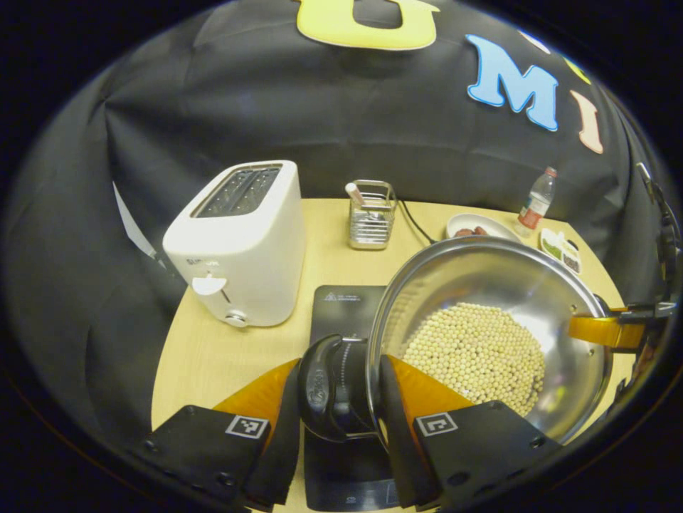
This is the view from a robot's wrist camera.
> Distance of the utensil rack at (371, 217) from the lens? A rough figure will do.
about 16 inches
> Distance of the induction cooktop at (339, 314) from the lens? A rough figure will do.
about 11 inches
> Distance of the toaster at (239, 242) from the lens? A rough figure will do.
about 8 inches
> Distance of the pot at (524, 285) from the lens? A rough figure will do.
about 8 inches
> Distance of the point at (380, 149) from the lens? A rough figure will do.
about 19 inches
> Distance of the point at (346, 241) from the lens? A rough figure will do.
about 18 inches
